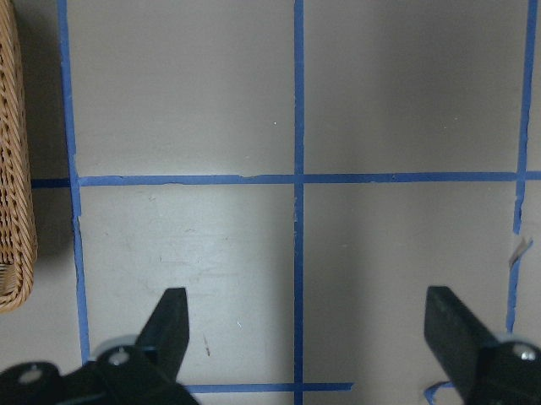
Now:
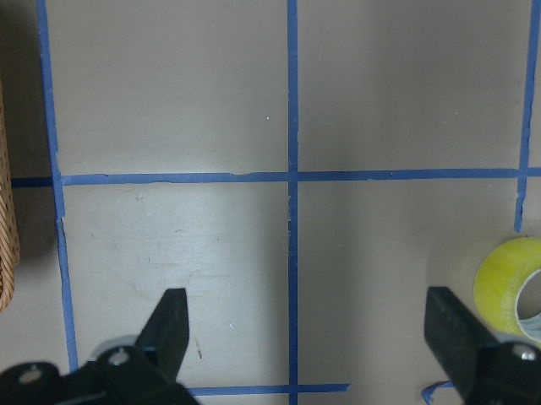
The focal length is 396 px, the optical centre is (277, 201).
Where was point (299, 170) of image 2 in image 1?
[305, 172]
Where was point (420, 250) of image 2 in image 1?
[422, 251]
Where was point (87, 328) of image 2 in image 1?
[100, 324]
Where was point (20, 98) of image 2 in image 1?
[42, 103]
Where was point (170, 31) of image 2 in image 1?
[183, 41]
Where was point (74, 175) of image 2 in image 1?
[91, 176]
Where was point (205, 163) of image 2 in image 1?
[215, 165]
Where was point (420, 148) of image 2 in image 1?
[421, 153]
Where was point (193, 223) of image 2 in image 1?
[203, 223]
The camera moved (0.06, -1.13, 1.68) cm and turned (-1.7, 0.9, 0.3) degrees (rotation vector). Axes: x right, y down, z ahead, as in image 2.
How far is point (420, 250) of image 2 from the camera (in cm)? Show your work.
In image 1: (422, 251)
Lens distortion: small
Corrected for the turn = (422, 251) rotated by (1.7, -0.9, -0.3) degrees = (415, 238)
Parallax in y = 238 - 250 = -12 px
Pixels from centre = 238 - 201 = 37 px
Depth = (focal length · move down - pixels from centre · move ahead) / parallax = (396 · (-1.13) - 37 · 1.68) / (-12) = (-447.48 - 62.16) / (-12) = -509.64 / (-12) = 42.5 cm
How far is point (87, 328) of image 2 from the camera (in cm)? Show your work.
In image 1: (100, 324)
Lens distortion: small
Corrected for the turn = (100, 324) rotated by (1.7, -0.9, -0.3) degrees = (95, 313)
Parallax in y = 313 - 328 = -15 px
Pixels from centre = 313 - 201 = 112 px
Depth = (focal length · move down - pixels from centre · move ahead) / parallax = (396 · (-1.13) - 112 · 1.68) / (-15) = (-447.48 - 188.16) / (-15) = -635.64 / (-15) = 42.4 cm
